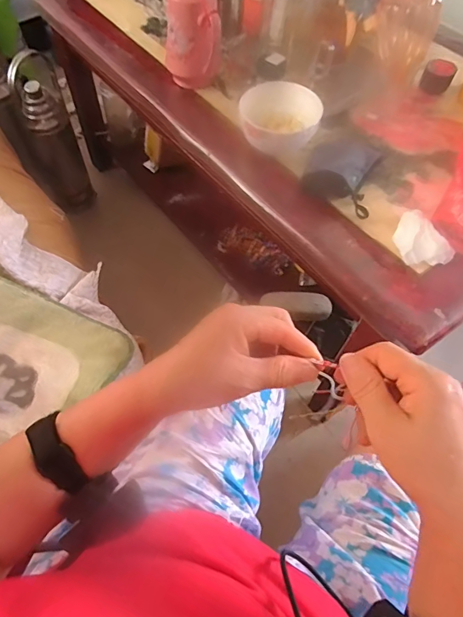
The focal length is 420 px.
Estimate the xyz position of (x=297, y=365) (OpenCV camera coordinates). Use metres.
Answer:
(0.046, 0.042, 0.304)

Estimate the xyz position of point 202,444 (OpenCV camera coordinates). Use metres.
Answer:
(-0.036, 0.161, 0.488)

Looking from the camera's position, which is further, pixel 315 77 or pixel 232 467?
pixel 315 77

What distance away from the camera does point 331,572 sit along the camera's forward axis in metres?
0.443

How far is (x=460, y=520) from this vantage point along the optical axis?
0.805 ft

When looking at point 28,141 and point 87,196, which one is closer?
point 28,141

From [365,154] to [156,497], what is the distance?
0.621 metres

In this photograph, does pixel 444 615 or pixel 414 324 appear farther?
pixel 414 324

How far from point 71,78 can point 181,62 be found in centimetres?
54.9

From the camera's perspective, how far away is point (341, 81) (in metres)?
0.819

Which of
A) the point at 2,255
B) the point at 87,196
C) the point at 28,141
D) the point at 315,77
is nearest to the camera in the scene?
the point at 2,255

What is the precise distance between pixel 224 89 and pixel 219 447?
25.96 inches

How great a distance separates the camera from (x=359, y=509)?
1.613 ft

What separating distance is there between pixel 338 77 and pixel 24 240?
64.2 cm

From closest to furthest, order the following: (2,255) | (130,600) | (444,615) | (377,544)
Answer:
(444,615), (130,600), (377,544), (2,255)

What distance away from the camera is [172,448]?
1.617 feet

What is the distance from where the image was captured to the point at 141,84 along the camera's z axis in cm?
84.0

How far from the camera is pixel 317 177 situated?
27.19 inches

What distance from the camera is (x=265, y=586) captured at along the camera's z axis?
0.340 metres

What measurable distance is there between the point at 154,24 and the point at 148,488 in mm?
963

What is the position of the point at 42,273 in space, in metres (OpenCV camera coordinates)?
(-0.313, -0.056, 0.675)

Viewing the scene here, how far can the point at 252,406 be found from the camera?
52.6 cm

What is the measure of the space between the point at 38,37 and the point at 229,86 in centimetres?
118.5
